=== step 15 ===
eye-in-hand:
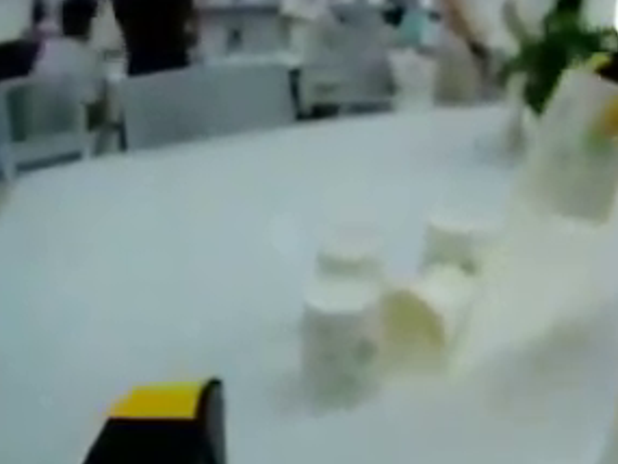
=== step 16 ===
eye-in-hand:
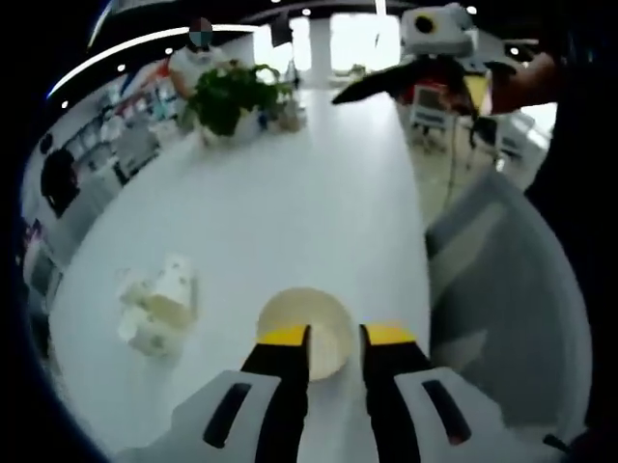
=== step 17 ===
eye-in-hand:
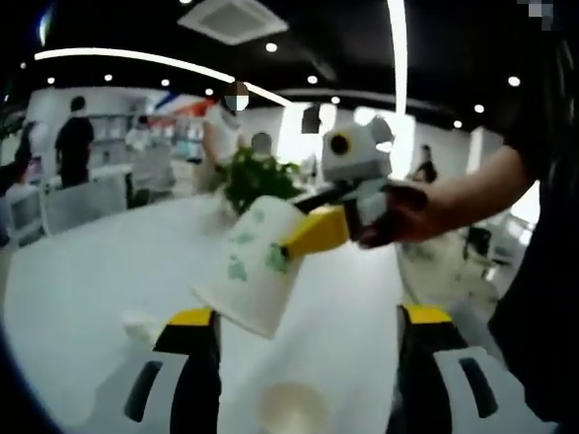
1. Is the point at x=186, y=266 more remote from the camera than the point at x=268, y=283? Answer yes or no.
Yes
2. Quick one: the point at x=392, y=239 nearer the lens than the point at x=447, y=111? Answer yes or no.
Yes
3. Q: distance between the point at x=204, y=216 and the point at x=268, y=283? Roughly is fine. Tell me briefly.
Close to 88 cm.
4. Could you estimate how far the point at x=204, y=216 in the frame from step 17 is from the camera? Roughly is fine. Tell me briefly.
Roughly 92 cm from the viewpoint.
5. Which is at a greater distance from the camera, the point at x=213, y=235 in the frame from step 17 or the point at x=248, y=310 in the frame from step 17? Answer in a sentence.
My answer is the point at x=213, y=235 in the frame from step 17.
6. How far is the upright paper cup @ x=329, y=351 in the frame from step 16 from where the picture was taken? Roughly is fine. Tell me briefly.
Approximately 14 cm.
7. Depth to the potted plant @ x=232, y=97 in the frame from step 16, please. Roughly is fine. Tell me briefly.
Close to 47 cm.
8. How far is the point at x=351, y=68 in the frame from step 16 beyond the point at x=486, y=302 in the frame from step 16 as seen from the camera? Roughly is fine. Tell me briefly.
Something like 290 cm.
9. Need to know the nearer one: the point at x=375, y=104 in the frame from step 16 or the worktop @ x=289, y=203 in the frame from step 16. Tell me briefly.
Looks like the worktop @ x=289, y=203 in the frame from step 16.
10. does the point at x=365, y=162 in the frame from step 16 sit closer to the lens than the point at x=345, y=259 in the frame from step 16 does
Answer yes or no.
No
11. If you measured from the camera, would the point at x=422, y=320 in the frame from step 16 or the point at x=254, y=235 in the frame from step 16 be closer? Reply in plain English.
Going with the point at x=422, y=320 in the frame from step 16.
